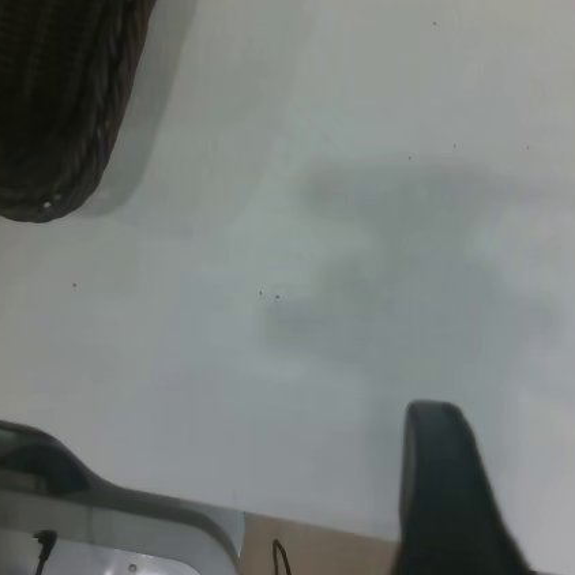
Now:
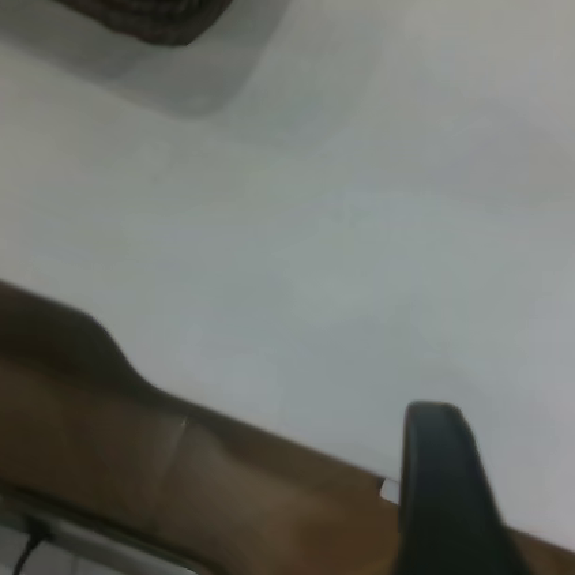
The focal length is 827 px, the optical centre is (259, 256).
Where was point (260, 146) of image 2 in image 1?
[171, 237]
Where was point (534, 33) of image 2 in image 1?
[432, 67]
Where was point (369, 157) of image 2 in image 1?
[280, 231]
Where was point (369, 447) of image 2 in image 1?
[317, 507]
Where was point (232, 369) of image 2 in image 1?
[182, 458]
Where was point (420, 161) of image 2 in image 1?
[330, 227]
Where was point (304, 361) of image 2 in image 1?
[247, 440]
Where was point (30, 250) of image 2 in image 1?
out of view
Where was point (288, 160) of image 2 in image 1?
[200, 247]
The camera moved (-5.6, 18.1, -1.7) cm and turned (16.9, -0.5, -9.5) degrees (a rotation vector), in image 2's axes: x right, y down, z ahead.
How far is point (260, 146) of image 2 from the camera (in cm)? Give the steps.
Match in image 1: (171, 237)
Lens distortion: small
Without the rotation = (171, 237) rotated by (-16.9, 0.5, 9.5) degrees = (159, 471)
Parallax in y = 471 - 146 = 325 px
Pixels from centre = 471 - 256 = 215 px
Depth = (focal length * move down - pixels from centre * move ahead) / parallax = (827 * 18.1 - 215 * (-1.7)) / 325 = (14968.7 - (-365.5)) / 325 = 15334.2 / 325 = 47.2 cm
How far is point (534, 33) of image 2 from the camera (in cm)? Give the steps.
Match in image 1: (432, 67)
Lens distortion: small
Without the rotation = (432, 67) rotated by (-16.9, 0.5, 9.5) degrees = (445, 344)
Parallax in y = 344 - 33 = 311 px
Pixels from centre = 344 - 256 = 88 px
Depth = (focal length * move down - pixels from centre * move ahead) / parallax = (827 * 18.1 - 88 * (-1.7)) / 311 = (14968.7 - (-149.6)) / 311 = 15118.3 / 311 = 48.6 cm
